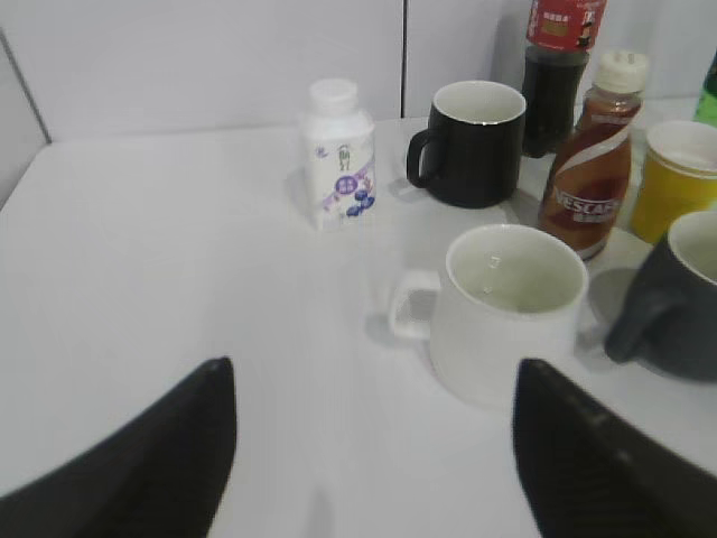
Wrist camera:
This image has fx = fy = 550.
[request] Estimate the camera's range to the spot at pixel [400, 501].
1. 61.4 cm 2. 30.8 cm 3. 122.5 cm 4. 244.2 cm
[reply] 2
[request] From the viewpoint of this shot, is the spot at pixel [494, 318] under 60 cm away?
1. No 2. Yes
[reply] 2
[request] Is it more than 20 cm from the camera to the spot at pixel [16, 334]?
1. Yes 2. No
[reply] 1
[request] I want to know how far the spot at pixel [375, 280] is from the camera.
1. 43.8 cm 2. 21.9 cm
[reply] 1
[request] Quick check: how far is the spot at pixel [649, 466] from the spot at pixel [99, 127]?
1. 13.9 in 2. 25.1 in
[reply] 2
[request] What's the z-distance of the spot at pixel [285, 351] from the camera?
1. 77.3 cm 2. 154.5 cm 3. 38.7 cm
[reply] 3
